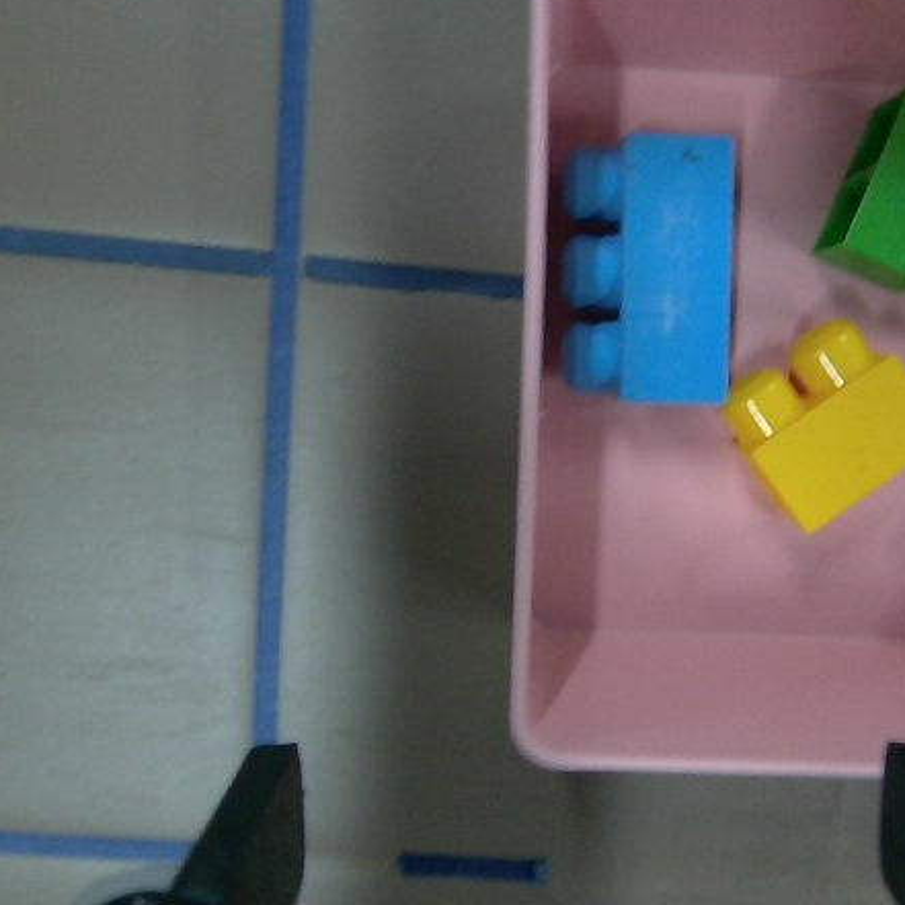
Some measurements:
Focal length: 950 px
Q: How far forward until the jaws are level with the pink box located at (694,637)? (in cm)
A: 20.4
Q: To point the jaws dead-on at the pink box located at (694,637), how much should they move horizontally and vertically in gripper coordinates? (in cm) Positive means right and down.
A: [5.2, 5.1]
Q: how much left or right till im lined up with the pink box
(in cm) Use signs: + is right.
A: 5.2
